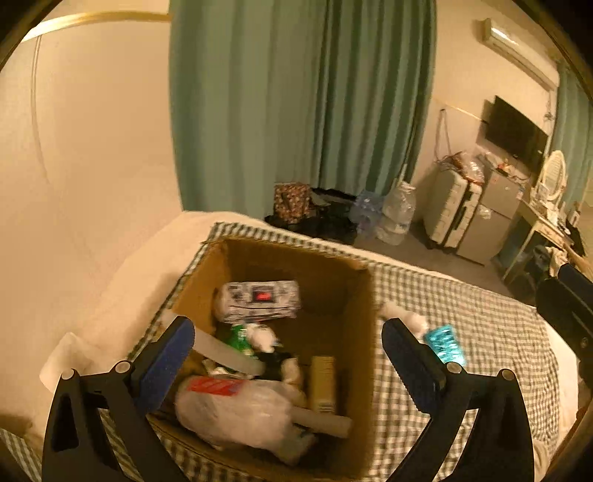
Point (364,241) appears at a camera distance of 146.4 cm.
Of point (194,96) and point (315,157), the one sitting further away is point (315,157).
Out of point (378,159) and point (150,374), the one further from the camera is point (378,159).
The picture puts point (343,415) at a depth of 19.8 cm.
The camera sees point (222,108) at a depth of 60.4 cm.
